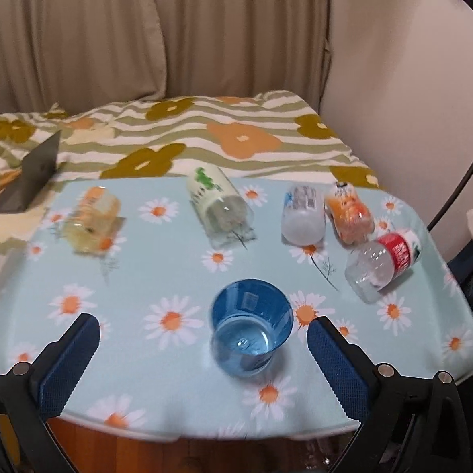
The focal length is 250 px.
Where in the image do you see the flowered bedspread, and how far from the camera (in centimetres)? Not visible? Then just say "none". (206, 136), 85 centimetres
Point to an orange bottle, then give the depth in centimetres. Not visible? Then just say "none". (347, 212), 30 centimetres
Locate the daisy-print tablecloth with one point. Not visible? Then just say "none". (166, 277)
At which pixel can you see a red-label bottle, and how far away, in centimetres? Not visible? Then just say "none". (383, 259), 25 centimetres
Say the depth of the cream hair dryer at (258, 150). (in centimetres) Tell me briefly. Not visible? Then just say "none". none
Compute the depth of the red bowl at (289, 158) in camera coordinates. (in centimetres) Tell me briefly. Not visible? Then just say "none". none
